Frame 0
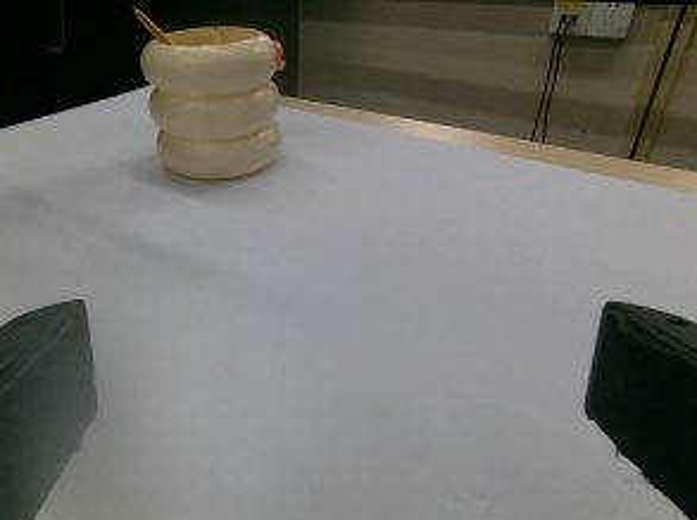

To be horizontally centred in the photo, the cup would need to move right.
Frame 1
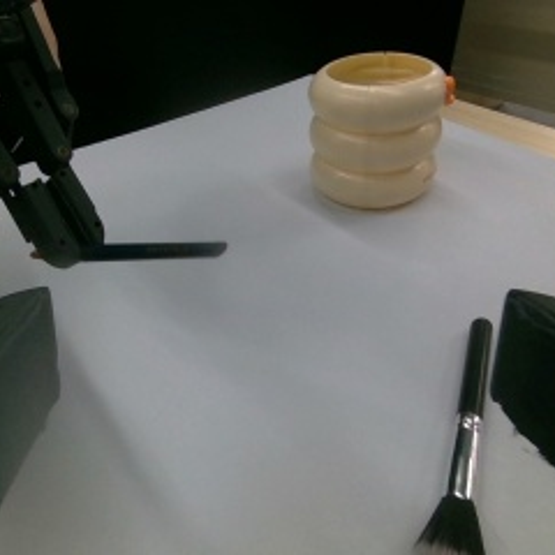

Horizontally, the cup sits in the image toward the right.
